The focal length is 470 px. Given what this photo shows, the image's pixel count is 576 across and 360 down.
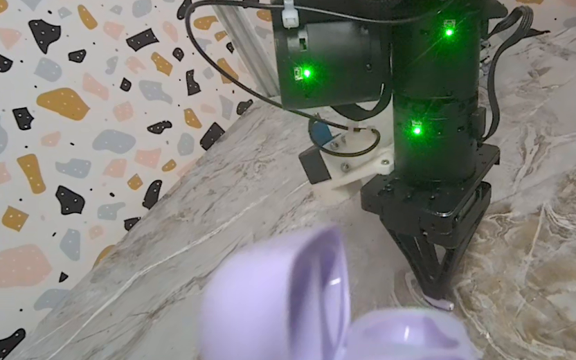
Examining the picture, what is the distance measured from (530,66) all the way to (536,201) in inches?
9.80

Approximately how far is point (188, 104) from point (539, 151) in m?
0.64

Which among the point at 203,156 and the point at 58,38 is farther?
the point at 203,156

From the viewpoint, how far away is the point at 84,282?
28.26 inches

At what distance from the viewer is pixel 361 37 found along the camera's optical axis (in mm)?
252

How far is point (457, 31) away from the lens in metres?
0.25

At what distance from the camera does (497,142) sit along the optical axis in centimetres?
46.4

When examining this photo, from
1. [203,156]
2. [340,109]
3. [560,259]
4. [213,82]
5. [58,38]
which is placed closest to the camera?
[340,109]

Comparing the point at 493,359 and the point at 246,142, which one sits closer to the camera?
the point at 493,359

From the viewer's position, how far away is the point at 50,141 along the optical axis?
73.5 cm

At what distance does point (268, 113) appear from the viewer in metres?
0.87

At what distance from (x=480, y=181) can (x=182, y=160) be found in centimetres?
65.1

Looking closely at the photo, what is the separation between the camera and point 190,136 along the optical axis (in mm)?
889

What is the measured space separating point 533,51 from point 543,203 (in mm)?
291

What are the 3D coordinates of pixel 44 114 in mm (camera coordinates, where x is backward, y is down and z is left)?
(-731, -89, 315)

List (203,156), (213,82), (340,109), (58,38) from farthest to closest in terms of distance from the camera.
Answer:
(213,82) → (203,156) → (58,38) → (340,109)

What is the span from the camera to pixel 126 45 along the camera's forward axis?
81.4 centimetres

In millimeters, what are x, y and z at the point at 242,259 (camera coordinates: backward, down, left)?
(-94, 14, 7)

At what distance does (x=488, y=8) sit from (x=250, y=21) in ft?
2.46

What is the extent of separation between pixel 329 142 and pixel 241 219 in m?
0.29

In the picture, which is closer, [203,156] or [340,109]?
[340,109]

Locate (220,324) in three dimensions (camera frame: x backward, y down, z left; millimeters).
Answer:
(-88, 22, 10)

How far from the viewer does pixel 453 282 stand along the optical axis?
36.5cm
